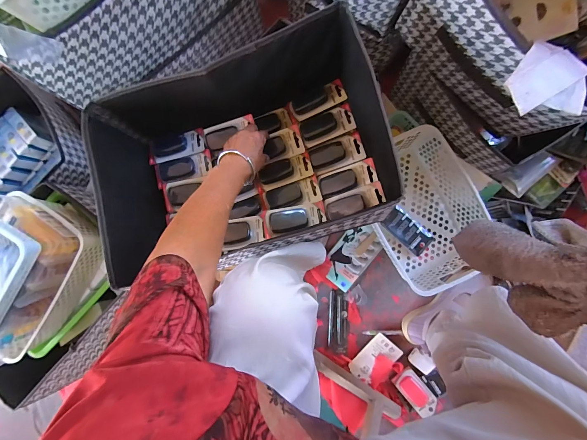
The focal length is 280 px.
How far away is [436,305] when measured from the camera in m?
0.641

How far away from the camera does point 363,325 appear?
27.53 inches

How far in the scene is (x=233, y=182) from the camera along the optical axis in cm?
39.5

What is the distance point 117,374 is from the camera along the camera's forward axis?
0.543ft

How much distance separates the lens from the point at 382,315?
0.696 m

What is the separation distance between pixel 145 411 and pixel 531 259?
314 mm

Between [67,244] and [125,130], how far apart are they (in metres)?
0.244

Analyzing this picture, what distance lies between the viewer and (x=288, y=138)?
0.536 metres

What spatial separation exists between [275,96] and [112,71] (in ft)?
0.972

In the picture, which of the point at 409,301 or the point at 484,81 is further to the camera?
the point at 409,301

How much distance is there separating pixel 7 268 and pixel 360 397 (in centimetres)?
74.9

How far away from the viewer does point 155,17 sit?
475mm

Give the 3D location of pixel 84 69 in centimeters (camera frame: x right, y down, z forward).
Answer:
(-35.3, -25.4, 48.0)

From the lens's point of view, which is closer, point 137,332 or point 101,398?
point 101,398

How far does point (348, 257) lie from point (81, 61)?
0.636 m

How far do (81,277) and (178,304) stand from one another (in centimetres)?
49.1

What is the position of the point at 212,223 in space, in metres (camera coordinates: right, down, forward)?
(-0.092, 0.004, 0.324)

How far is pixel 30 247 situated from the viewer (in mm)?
483

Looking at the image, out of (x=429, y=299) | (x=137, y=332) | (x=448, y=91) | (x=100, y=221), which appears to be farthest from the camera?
(x=429, y=299)

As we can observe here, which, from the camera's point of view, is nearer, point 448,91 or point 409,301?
point 448,91

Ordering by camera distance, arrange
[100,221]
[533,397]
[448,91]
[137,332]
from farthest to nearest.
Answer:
[448,91] > [100,221] > [533,397] > [137,332]

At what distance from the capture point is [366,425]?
62.9cm

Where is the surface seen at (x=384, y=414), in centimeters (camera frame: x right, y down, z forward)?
(21.4, 46.0, 67.2)
